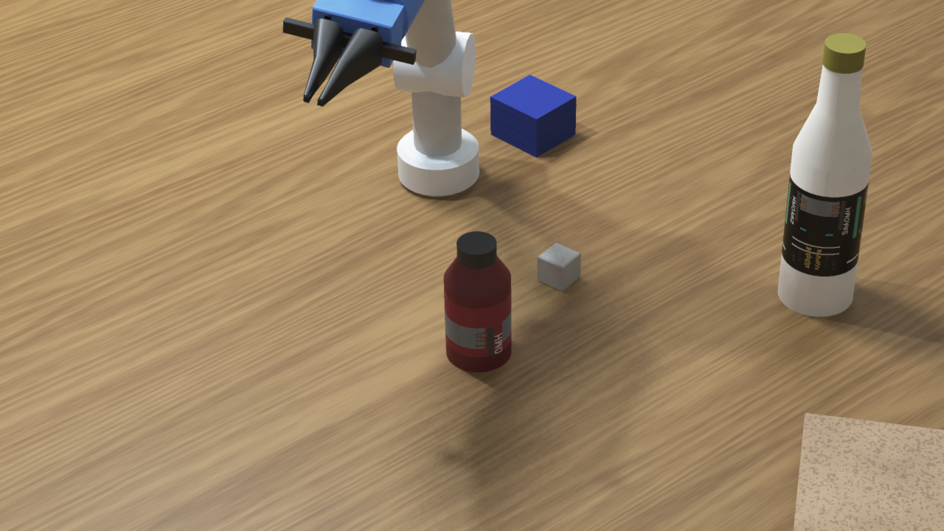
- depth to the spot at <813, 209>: 1.37 metres.
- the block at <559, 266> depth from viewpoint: 1.45 metres.
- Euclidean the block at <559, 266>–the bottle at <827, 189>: 0.23 metres.
